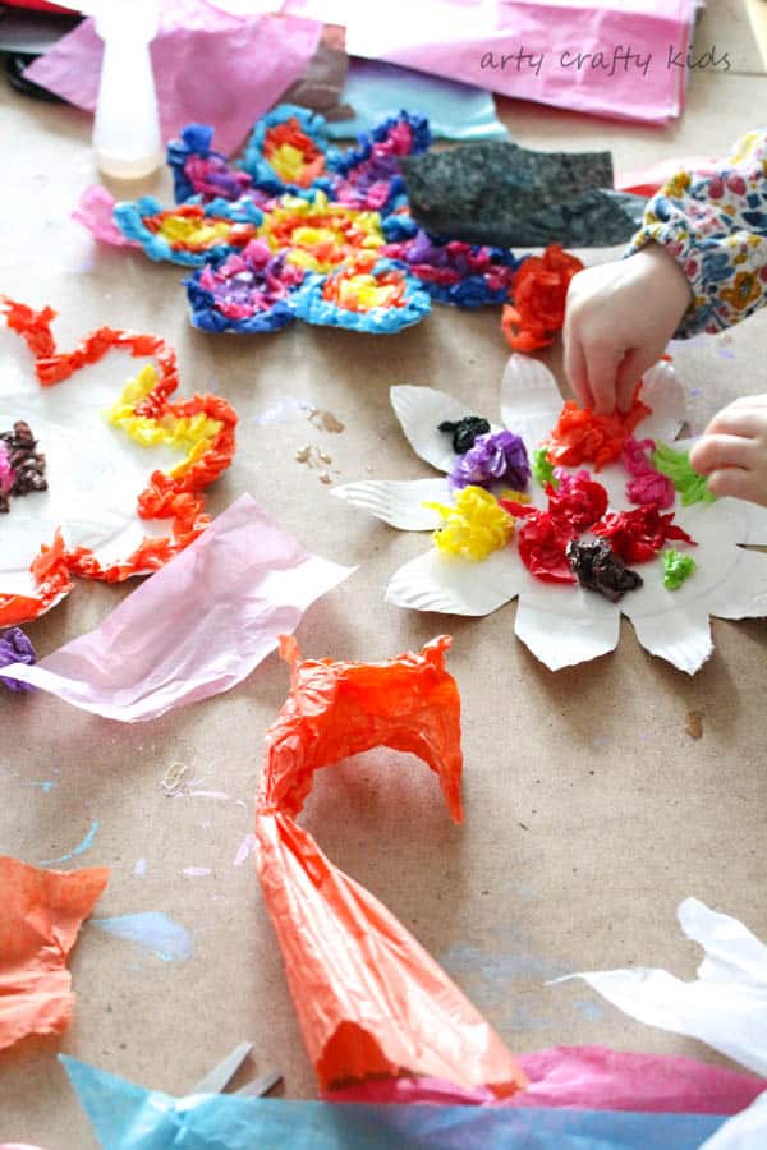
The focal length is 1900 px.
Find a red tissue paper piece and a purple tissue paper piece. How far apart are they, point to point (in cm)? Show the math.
Red tissue paper piece: at (340, 916), depth ≈ 80.8 cm
Purple tissue paper piece: at (492, 463), depth ≈ 99.1 cm
Gap across the image ≈ 21.7 cm
Depth gap = 99.1 - 80.8 = 18.3 cm
Total distance = √(gap across the image² + depth gap²) = √(21.7² + 18.3²) = 28.4 cm
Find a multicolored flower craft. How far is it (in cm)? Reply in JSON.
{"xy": [304, 231], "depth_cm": 113.2}
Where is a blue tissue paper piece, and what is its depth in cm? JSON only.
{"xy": [419, 93], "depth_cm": 126.0}
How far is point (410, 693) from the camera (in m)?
0.873
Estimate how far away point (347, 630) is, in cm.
93.6
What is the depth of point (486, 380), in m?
1.065
